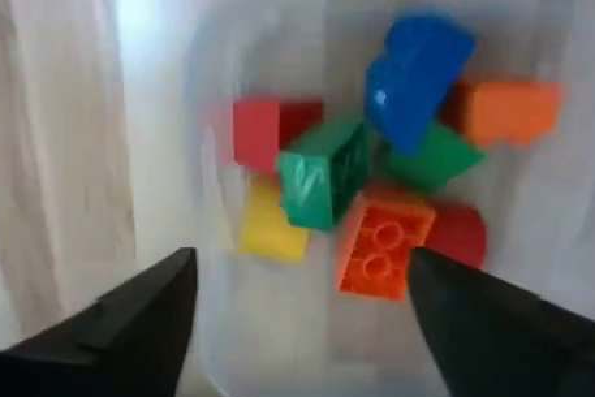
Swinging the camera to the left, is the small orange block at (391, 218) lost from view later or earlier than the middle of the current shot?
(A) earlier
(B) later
A
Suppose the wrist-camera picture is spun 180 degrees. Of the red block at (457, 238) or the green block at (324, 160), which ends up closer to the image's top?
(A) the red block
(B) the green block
A
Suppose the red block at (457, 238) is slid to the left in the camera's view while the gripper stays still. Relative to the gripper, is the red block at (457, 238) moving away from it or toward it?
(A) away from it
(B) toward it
B
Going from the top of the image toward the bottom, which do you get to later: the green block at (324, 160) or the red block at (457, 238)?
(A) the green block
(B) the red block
B
